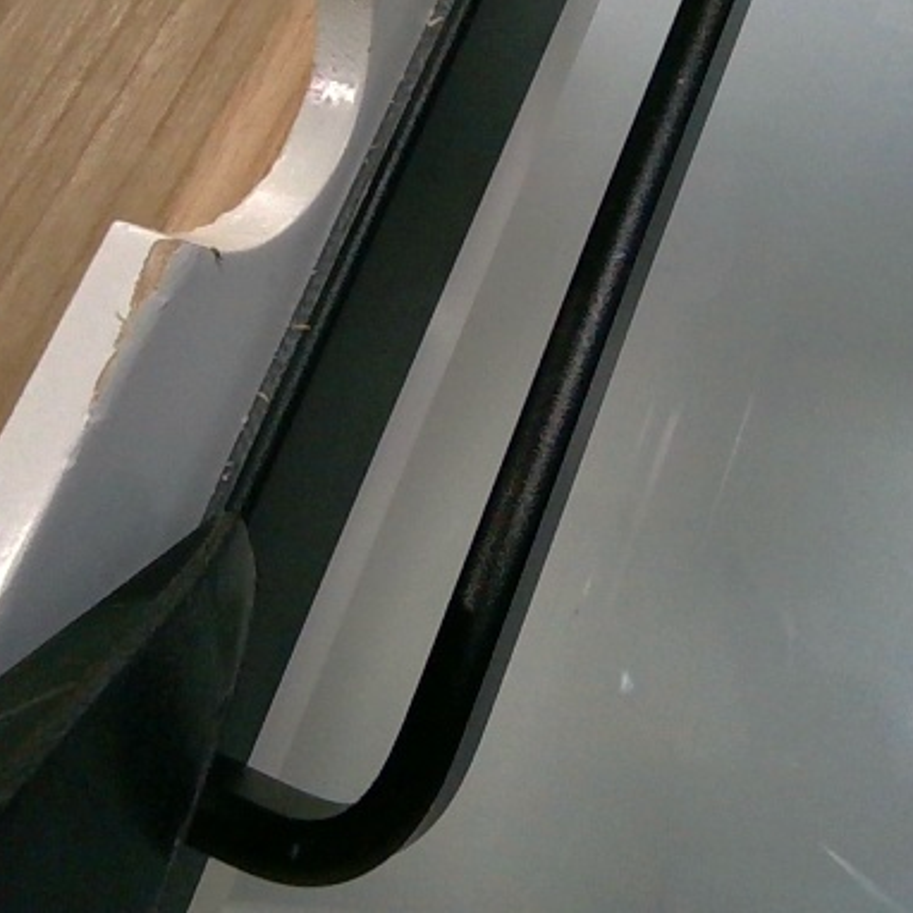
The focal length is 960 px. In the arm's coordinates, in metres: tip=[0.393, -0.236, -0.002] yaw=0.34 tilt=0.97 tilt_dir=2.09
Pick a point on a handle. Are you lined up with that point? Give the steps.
Handle: at (615, 290)
Going straight down, the gripper lands at: (721, 698)
Error right in the picture ≈ 0.000 m
Error up in the picture ≈ 0.032 m
Picture right, in the arm's axes = (cos(yaw), sin(yaw)) = (cos(0.34), sin(0.34)) = (0.943, 0.333)
Picture up, in the arm's axes = (-sin(yaw), cos(yaw)) = (-0.333, 0.943)
Move = error right · picture right + error up · picture up = 0.000 · (0.943, 0.333) + 0.032 · (-0.333, 0.943) = (-0.011, 0.030) m
New position = tip + move = (0.393, -0.236) + (-0.011, 0.030) = (0.382, -0.206) m
Distance to move = √((-0.011)² + 0.030²) = 0.032 m
Lined up (within 0.02 m)? 0.032 ≥ 0.02, so no
